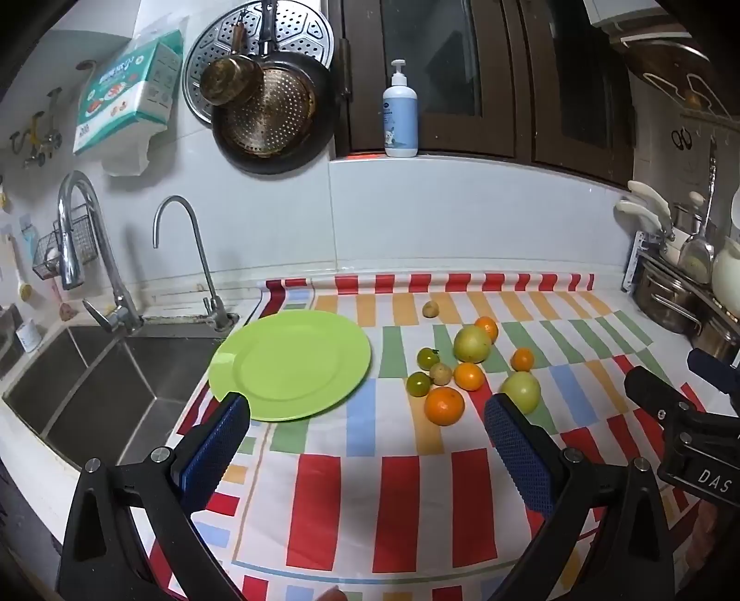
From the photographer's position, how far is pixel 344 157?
45.9 cm

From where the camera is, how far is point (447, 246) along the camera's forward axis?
0.507m

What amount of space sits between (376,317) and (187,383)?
0.324 m

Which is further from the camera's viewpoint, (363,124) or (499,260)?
(499,260)

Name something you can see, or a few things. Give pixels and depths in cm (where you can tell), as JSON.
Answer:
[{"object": "striped cloth", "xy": [398, 499], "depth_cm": 20.8}, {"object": "green plate", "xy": [292, 363], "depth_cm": 36.8}, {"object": "bench", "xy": [615, 303]}]

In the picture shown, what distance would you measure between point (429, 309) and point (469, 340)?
4.66 inches

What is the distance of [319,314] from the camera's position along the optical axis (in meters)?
0.445

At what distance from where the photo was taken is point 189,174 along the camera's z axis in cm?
42.4

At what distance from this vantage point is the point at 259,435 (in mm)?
270

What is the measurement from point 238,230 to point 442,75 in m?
0.506

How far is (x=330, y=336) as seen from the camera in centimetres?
40.7

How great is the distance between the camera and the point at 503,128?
0.434 m

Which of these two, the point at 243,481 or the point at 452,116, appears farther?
the point at 452,116

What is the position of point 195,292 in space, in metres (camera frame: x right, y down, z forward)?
(-0.375, -0.048, 0.543)

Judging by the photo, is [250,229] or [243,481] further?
[250,229]

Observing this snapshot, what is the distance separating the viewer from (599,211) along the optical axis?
1.442ft

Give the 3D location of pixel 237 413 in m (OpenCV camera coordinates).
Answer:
(-0.045, 0.035, 0.088)

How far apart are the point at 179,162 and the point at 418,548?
67.7 centimetres
